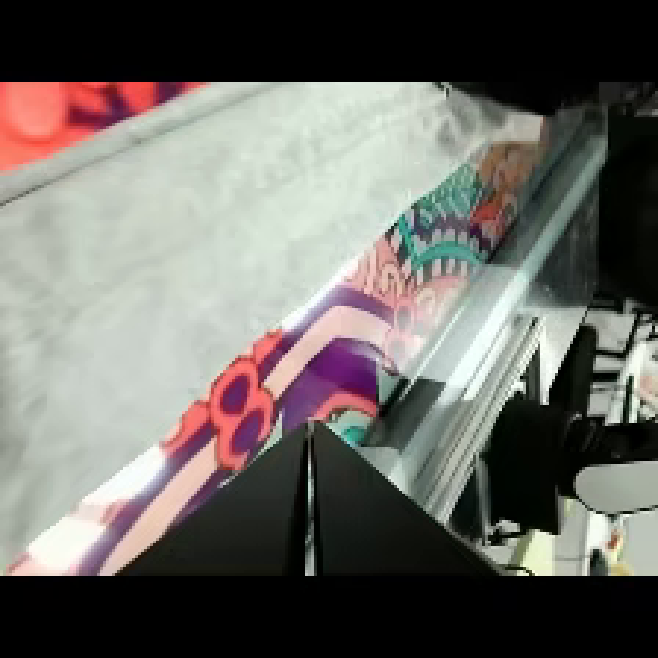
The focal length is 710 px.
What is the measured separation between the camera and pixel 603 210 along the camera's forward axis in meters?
1.572

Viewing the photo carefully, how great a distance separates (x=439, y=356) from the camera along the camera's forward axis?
2.162 ft

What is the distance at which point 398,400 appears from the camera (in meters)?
0.599

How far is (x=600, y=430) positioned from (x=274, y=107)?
51.5 centimetres

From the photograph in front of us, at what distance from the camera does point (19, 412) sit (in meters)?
0.288

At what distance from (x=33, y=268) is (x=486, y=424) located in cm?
55.0

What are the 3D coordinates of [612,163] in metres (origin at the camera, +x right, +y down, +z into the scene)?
(0.672, -0.391, 1.551)

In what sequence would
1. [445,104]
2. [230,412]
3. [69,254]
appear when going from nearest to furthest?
[69,254] → [230,412] → [445,104]

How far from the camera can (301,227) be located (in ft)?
1.427

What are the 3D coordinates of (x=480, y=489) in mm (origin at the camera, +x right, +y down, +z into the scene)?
(181, 155, 736)

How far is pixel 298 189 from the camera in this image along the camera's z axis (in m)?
0.425

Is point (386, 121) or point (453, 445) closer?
point (386, 121)

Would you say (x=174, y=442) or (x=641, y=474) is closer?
(x=174, y=442)

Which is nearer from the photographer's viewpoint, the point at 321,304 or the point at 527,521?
the point at 321,304

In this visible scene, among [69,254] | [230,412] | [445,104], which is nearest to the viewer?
[69,254]

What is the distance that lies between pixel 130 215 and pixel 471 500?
0.532 metres

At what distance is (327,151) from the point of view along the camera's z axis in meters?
0.445

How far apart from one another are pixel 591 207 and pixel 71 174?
93.9cm

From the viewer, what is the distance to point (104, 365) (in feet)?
1.054

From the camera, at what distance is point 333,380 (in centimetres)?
50.0

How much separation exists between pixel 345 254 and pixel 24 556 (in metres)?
0.279

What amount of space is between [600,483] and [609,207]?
3.437 feet

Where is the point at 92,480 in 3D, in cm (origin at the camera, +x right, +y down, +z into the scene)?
(-9.9, 6.5, 32.7)
